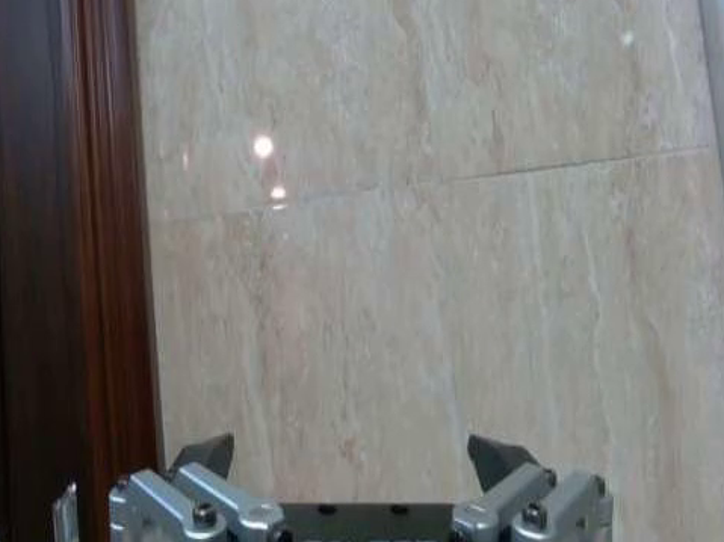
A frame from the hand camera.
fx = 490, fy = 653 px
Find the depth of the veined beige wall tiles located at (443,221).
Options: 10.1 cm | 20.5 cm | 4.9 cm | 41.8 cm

41.8 cm

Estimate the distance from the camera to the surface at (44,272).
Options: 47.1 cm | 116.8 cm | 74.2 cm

47.1 cm

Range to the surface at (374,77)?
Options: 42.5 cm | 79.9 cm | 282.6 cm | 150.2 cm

42.5 cm

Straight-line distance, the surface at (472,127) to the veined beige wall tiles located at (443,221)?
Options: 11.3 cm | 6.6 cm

6.6 cm

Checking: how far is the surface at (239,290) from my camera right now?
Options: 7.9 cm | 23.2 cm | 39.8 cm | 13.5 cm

39.8 cm

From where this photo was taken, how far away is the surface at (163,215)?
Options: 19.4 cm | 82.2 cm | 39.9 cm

39.9 cm

